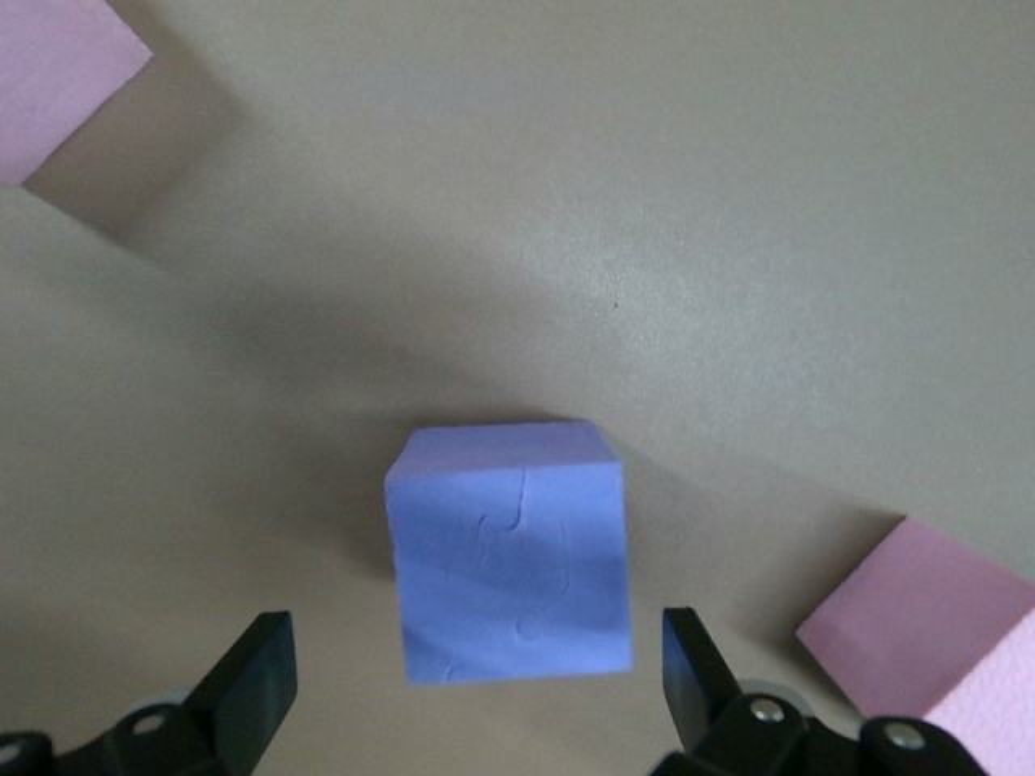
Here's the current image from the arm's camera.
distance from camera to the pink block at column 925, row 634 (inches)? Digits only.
7.1
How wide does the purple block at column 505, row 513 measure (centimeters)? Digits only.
5.8
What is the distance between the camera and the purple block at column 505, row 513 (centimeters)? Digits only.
15.7
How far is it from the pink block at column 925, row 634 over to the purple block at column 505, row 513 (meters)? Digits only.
0.131
